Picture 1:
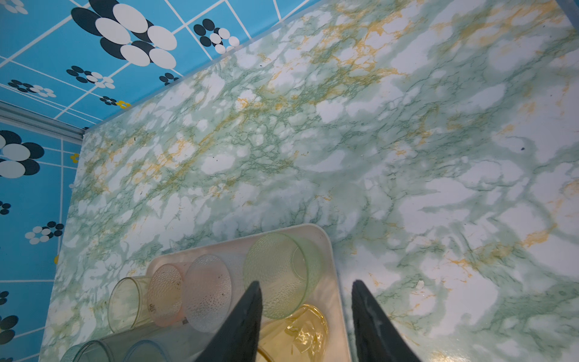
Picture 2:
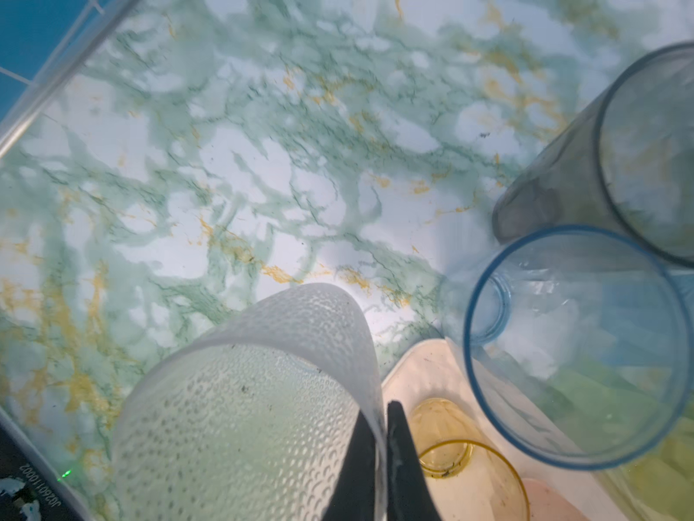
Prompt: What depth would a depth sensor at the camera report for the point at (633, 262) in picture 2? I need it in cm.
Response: 10.1 centimeters

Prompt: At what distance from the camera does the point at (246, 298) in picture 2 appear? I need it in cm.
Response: 26.5 centimeters

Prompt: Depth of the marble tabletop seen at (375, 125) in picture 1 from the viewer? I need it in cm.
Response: 30.8 centimeters

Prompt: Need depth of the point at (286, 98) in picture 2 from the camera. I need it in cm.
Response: 26.7 centimeters

